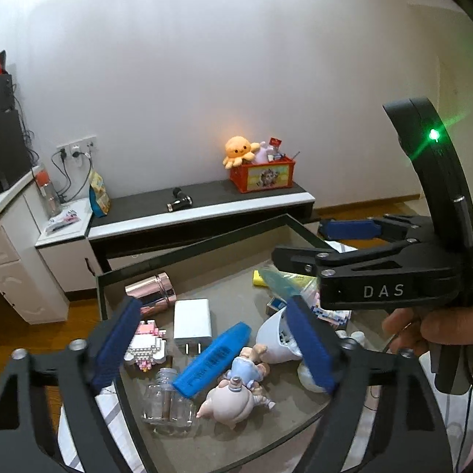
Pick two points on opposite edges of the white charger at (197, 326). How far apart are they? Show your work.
Real size: about 3.8 cm
Edges: (173, 327), (211, 326)
Apparent size = sqrt((211 - 173)^2 + (327 - 326)^2) = 38 px
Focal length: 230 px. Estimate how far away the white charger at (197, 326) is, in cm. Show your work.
Distance from the camera = focal length * real size / apparent size = 230 * 3.8 / 38 = 23.0 cm
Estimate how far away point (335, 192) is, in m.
1.602
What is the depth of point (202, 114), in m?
1.075
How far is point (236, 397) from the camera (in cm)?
14.5
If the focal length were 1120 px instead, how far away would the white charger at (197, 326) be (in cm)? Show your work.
Distance from the camera = focal length * real size / apparent size = 1120 * 3.8 / 38 = 112.0 cm
